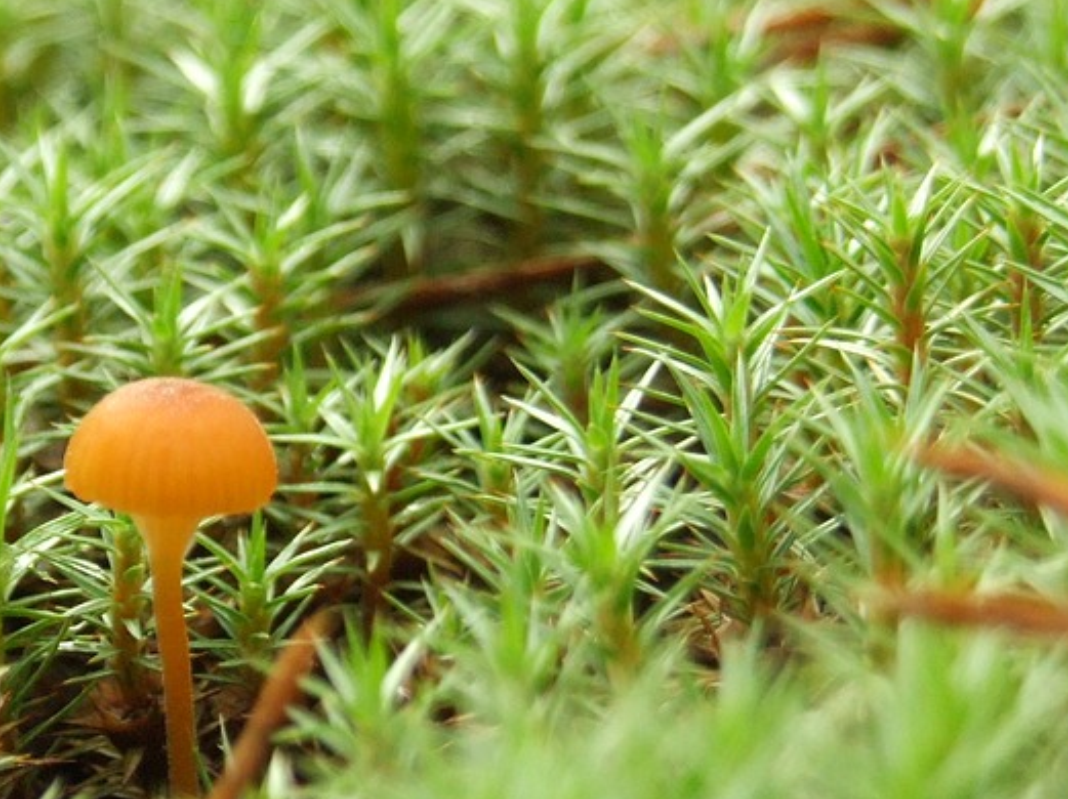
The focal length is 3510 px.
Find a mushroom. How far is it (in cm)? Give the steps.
Pixel: (169, 502)
Edge pixels: (169, 377), (189, 795)
Size in pixels = √((189 − 169)² + (795 − 377)²) = 418 px
Actual size ≈ 2.7 cm
Distance from the camera = focal length × actual size ÷ size in pixels = 3510 × 2.7 ÷ 418 = 22.7 cm
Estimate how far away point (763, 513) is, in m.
0.232
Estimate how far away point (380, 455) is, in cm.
24.3
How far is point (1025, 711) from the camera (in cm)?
19.9
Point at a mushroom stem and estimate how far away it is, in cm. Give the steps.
Pixel: (173, 644)
Edge pixels: (165, 519), (187, 795)
Size in pixels = √((187 − 165)² + (795 − 519)²) = 277 px
Actual size ≈ 1.8 cm
Distance from the camera = focal length × actual size ÷ size in pixels = 3510 × 1.8 ÷ 277 = 22.8 cm
